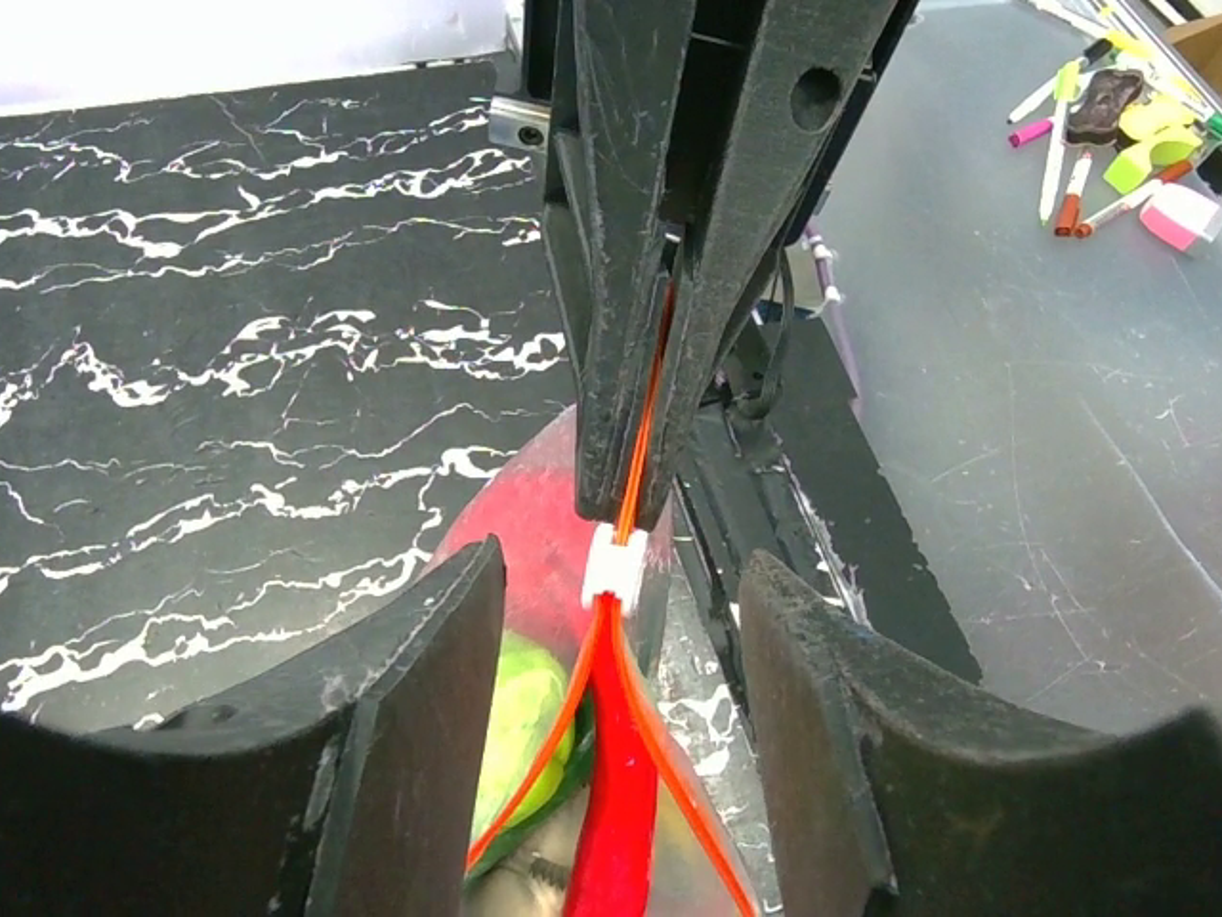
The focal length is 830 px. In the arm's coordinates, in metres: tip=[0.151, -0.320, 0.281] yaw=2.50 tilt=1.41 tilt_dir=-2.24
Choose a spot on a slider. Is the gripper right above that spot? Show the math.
Slider: pixel (615, 558)
Spot straight below the gripper: (615, 576)
Gap right in the image ≈ 0.000 m
Gap up in the image ≈ 0.003 m
Image right, in the arm's axes = (cos(yaw), sin(yaw)) = (cos(2.50), sin(2.50)) = (-0.801, 0.598)
Image up, in the arm's axes = (-sin(yaw), cos(yaw)) = (-0.598, -0.801)
Move = gap right * image right + gap up * image up = 0.000 * (-0.801, 0.598) + 0.003 * (-0.598, -0.801) = (-0.002, -0.002) m
Goal = tip + move = (0.151, -0.320) + (-0.002, -0.002) = (0.149, -0.322) m
Length of the move = sqrt((-0.002)^2 + (-0.002)^2) = 0.003 m
Lined up (within 0.02 m)? 0.003 < 0.02, so yes
